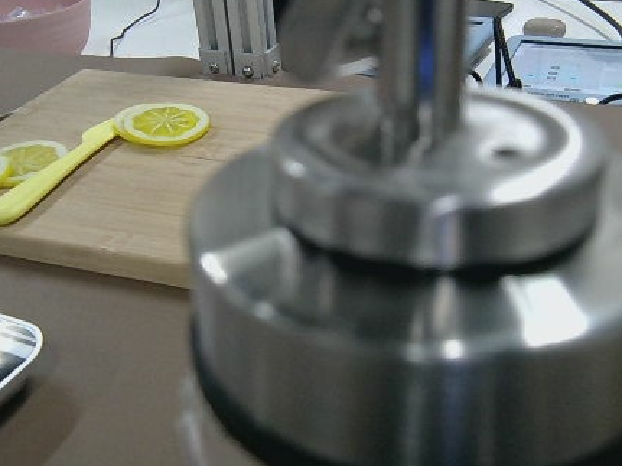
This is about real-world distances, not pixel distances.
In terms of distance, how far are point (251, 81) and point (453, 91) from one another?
0.39 metres

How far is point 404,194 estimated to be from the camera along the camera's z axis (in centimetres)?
20.5

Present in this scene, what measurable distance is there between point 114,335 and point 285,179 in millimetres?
153

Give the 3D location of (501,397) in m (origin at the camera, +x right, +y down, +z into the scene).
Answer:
(0.056, 0.048, 0.194)

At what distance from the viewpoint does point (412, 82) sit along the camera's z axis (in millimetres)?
206

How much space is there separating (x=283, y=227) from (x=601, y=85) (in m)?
0.62

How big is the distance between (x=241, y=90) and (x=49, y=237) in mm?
218

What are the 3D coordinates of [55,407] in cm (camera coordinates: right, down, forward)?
(-11.0, 7.5, 29.3)

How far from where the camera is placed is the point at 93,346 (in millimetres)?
324

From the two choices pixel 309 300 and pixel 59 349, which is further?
pixel 59 349

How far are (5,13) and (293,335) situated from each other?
3.116 feet

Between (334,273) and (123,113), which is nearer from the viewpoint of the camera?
(334,273)

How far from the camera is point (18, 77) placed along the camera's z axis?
0.64 meters

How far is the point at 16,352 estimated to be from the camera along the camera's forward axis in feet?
0.96

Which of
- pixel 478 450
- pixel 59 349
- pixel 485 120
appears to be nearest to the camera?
pixel 478 450

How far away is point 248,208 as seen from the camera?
25.6cm

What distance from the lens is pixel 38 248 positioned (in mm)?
380

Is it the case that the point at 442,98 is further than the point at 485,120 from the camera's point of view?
No

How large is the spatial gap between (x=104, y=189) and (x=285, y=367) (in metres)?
0.26

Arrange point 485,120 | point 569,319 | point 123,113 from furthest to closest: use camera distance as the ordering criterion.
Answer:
point 123,113 > point 485,120 > point 569,319

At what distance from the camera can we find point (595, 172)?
10.43 inches

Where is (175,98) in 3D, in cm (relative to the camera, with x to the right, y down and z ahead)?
(-10.7, -10.6, 53.2)

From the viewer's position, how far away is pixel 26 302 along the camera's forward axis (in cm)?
35.7
